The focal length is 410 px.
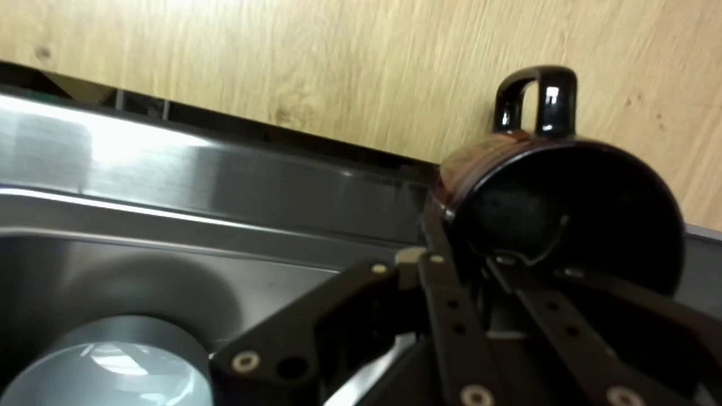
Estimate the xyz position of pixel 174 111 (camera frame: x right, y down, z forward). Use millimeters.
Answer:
(-107, -52, 234)

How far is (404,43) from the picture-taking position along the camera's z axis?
23.0 centimetres

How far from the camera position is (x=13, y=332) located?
0.389 m

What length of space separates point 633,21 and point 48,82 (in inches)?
13.05

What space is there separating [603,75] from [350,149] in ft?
0.538

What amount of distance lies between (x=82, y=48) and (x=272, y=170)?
4.35 inches

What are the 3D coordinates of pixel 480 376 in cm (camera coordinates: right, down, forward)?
(2.0, 3.1, 7.3)

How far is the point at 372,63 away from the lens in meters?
0.231

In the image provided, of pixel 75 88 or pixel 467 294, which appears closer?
pixel 467 294

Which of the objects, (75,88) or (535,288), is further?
(75,88)

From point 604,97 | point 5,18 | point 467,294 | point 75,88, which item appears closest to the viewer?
point 467,294

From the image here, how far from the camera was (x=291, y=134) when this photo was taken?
9.97 inches

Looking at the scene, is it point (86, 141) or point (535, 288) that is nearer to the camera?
point (535, 288)

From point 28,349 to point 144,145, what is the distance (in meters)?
0.313

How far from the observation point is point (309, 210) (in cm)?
26.4

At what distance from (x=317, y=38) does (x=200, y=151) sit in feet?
0.302

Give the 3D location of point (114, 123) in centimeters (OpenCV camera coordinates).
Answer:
(-13.4, -4.3, 22.2)

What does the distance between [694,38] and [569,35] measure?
8.6cm

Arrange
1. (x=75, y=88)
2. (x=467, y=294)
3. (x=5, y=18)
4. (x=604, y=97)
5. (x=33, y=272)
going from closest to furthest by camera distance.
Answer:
(x=467, y=294), (x=5, y=18), (x=75, y=88), (x=604, y=97), (x=33, y=272)

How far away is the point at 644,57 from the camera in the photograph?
0.258 m

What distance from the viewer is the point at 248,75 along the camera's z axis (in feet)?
0.726

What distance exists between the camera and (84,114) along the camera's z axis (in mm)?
218

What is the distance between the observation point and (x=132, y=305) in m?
0.407
